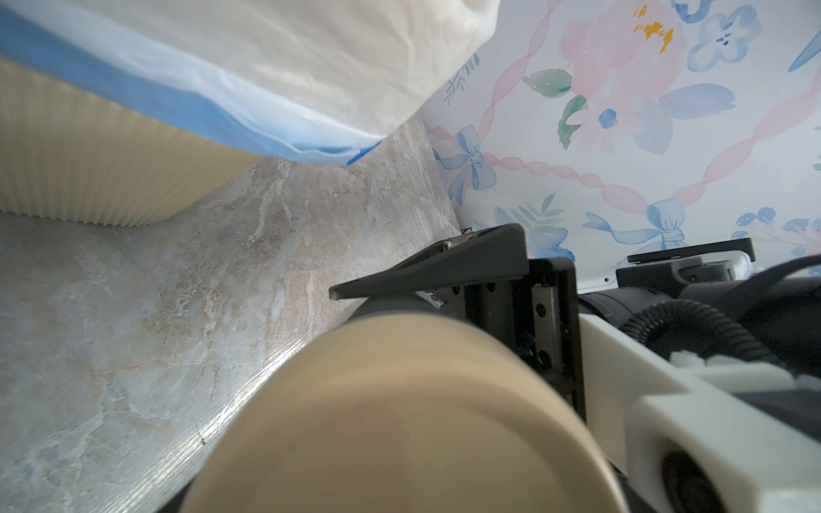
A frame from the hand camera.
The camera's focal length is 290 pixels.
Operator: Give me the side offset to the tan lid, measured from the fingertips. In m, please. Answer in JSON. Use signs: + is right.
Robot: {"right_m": 0.013}
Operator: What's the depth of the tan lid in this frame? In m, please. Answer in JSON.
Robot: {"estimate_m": 0.046}
